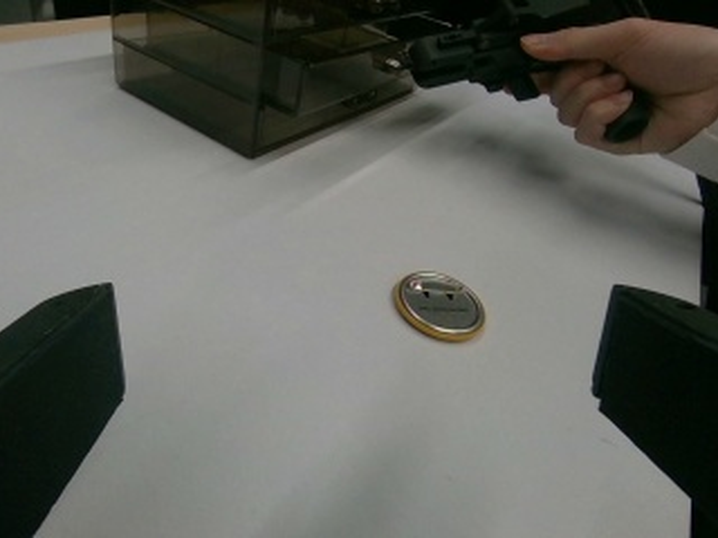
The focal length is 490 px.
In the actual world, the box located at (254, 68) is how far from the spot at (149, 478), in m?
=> 0.219 metres
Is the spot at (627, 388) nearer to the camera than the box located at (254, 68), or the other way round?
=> The spot at (627, 388)
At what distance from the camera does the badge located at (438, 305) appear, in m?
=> 0.235 metres
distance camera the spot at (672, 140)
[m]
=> 0.326 metres
